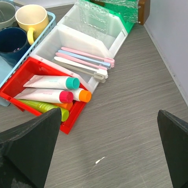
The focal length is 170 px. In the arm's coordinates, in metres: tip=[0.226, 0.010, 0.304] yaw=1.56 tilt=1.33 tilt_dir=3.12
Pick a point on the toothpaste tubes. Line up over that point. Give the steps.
Toothpaste tubes: at (48, 95)
Spot straight below the gripper: (103, 153)
Offset right in the picture ≈ -0.129 m
Offset up in the picture ≈ 0.115 m
Picture right, in the arm's axes = (cos(yaw), sin(yaw)) = (cos(1.56), sin(1.56)) = (0.011, 1.000)
Picture up, in the arm's axes = (-sin(yaw), cos(yaw)) = (-1.000, 0.011)
Move = offset right × picture right + offset up × picture up = -0.129 × (0.011, 1.000) + 0.115 × (-1.000, 0.011) = (-0.116, -0.128) m
Target = tip + move = (0.226, 0.010) + (-0.116, -0.128) = (0.110, -0.118) m
Length of the move = √((-0.116)² + (-0.128)²) = 0.173 m
Lined up before the move (within 0.02 m)? 0.173 ≥ 0.02, so no
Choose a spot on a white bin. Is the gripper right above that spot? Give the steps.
White bin: at (58, 43)
Spot straight below the gripper: (103, 153)
Offset right in the picture ≈ -0.142 m
Offset up in the picture ≈ 0.303 m
Picture right, in the arm's axes = (cos(yaw), sin(yaw)) = (cos(1.56), sin(1.56)) = (0.011, 1.000)
Picture up, in the arm's axes = (-sin(yaw), cos(yaw)) = (-1.000, 0.011)
Move = offset right × picture right + offset up × picture up = -0.142 × (0.011, 1.000) + 0.303 × (-1.000, 0.011) = (-0.305, -0.139) m
Target = tip + move = (0.226, 0.010) + (-0.305, -0.139) = (-0.079, -0.129) m
Length of the move = √((-0.305)² + (-0.139)²) = 0.335 m
Lined up (within 0.02 m)? 0.335 ≥ 0.02, so no
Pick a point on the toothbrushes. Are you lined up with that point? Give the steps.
Toothbrushes: at (84, 58)
Spot straight below the gripper: (103, 153)
Offset right in the picture ≈ -0.060 m
Offset up in the picture ≈ 0.252 m
Picture right, in the arm's axes = (cos(yaw), sin(yaw)) = (cos(1.56), sin(1.56)) = (0.011, 1.000)
Picture up, in the arm's axes = (-sin(yaw), cos(yaw)) = (-1.000, 0.011)
Move = offset right × picture right + offset up × picture up = -0.060 × (0.011, 1.000) + 0.252 × (-1.000, 0.011) = (-0.253, -0.057) m
Target = tip + move = (0.226, 0.010) + (-0.253, -0.057) = (-0.027, -0.047) m
Length of the move = √((-0.253)² + (-0.057)²) = 0.259 m
Lined up (within 0.02 m)? 0.259 ≥ 0.02, so no
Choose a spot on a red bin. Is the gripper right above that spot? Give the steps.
Red bin: at (17, 80)
Spot straight below the gripper: (103, 153)
Offset right in the picture ≈ -0.216 m
Offset up in the picture ≈ 0.159 m
Picture right, in the arm's axes = (cos(yaw), sin(yaw)) = (cos(1.56), sin(1.56)) = (0.011, 1.000)
Picture up, in the arm's axes = (-sin(yaw), cos(yaw)) = (-1.000, 0.011)
Move = offset right × picture right + offset up × picture up = -0.216 × (0.011, 1.000) + 0.159 × (-1.000, 0.011) = (-0.161, -0.214) m
Target = tip + move = (0.226, 0.010) + (-0.161, -0.214) = (0.065, -0.204) m
Length of the move = √((-0.161)² + (-0.214)²) = 0.268 m
Lined up (within 0.02 m)? 0.268 ≥ 0.02, so no
